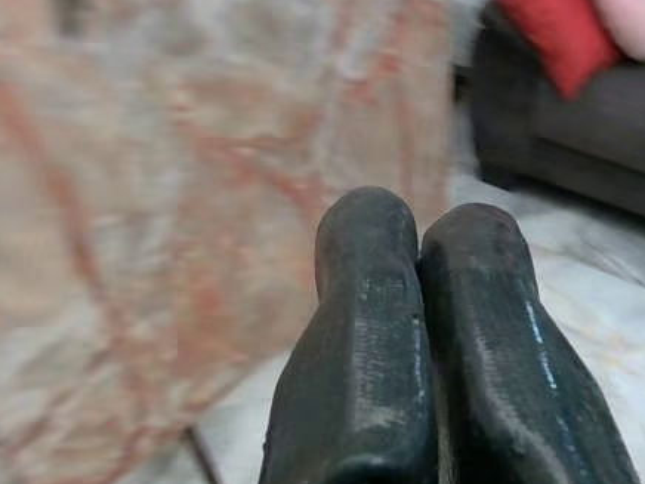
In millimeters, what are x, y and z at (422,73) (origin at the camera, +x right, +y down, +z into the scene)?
(175, -297, 1022)

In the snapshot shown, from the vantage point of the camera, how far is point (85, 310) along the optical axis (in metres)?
0.69

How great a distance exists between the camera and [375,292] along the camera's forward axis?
7.1 centimetres

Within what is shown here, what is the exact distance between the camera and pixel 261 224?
85.3cm

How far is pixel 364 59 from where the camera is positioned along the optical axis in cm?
90.3

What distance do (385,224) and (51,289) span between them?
641mm

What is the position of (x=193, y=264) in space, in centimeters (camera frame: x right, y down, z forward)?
(-16.5, 2.7, 78.6)

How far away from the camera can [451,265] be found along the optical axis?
81 mm

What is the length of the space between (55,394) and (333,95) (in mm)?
527

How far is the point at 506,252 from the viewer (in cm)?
8.4

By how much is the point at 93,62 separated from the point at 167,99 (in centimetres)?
9.4

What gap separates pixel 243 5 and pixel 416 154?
1.569 feet

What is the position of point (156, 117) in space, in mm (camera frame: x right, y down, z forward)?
(-186, -141, 680)

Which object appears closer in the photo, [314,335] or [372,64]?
[314,335]

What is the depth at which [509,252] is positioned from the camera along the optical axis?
0.276ft

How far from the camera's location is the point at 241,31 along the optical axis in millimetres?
725

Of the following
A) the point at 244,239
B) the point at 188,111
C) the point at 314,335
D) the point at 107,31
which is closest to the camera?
the point at 314,335

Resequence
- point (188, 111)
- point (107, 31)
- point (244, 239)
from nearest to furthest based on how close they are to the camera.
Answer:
1. point (107, 31)
2. point (188, 111)
3. point (244, 239)

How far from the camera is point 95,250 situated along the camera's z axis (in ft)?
2.23

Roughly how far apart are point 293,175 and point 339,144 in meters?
0.10

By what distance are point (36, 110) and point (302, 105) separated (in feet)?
1.17

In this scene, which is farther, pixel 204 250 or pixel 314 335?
pixel 204 250

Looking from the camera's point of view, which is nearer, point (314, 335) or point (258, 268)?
point (314, 335)
